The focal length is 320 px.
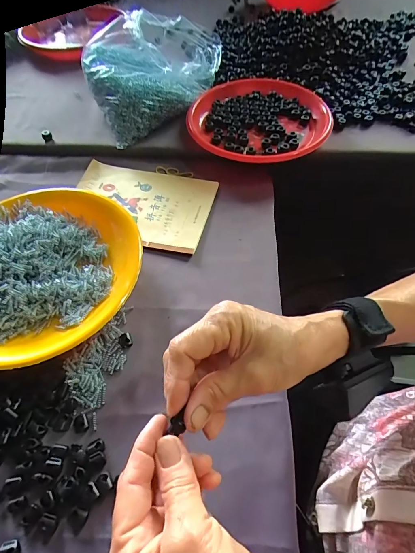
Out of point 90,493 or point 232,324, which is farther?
point 90,493

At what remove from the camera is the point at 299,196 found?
62.1 centimetres

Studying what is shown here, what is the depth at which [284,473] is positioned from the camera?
0.921ft

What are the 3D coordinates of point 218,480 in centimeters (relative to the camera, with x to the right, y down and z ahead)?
(0.6, 12.5, 19.5)

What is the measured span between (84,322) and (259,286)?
20.6 centimetres

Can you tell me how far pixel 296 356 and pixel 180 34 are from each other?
0.67m

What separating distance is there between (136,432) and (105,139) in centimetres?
45.9

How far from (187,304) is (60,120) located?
43.7cm

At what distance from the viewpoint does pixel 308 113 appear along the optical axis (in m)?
0.54

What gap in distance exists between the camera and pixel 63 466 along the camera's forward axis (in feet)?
0.93

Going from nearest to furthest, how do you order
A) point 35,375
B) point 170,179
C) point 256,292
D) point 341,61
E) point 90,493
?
1. point 90,493
2. point 35,375
3. point 256,292
4. point 170,179
5. point 341,61

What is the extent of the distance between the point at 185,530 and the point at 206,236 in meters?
0.34

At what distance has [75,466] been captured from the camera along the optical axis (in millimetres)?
276

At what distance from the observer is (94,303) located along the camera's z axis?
361mm

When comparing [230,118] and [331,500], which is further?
[230,118]

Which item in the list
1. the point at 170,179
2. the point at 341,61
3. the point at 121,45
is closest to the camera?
the point at 170,179

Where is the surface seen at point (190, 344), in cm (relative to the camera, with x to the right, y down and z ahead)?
(-1.0, 4.2, 19.5)

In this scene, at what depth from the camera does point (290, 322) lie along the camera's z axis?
218 millimetres

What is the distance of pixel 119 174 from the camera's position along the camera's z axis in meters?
0.51

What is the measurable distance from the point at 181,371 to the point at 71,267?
0.848ft

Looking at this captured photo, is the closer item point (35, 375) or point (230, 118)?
point (35, 375)

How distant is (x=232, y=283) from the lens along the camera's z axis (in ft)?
1.30

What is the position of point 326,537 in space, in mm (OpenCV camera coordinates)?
(100, 220, 268)
